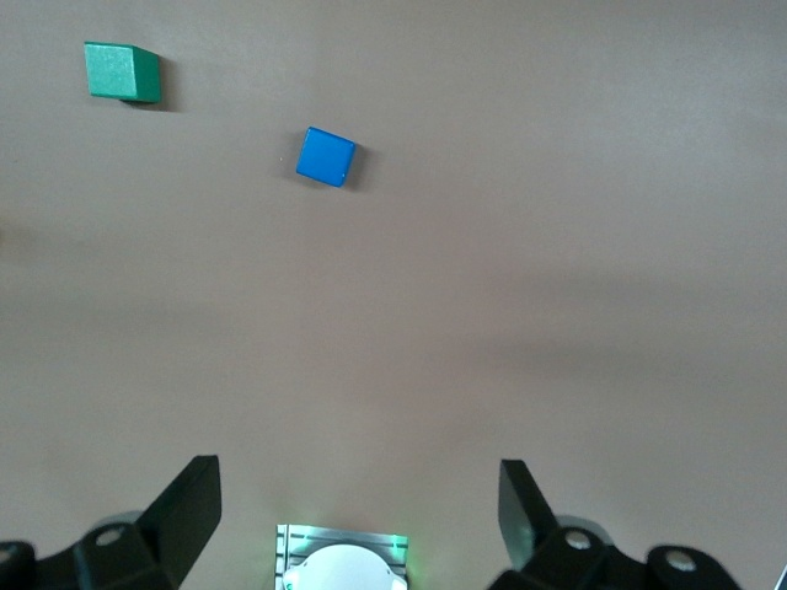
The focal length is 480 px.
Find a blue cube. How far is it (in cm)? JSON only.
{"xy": [326, 157], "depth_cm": 49.4}
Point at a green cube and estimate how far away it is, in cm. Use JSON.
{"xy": [121, 71], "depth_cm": 46.9}
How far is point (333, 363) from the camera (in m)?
0.62
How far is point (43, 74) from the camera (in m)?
0.52
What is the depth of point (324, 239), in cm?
57.2
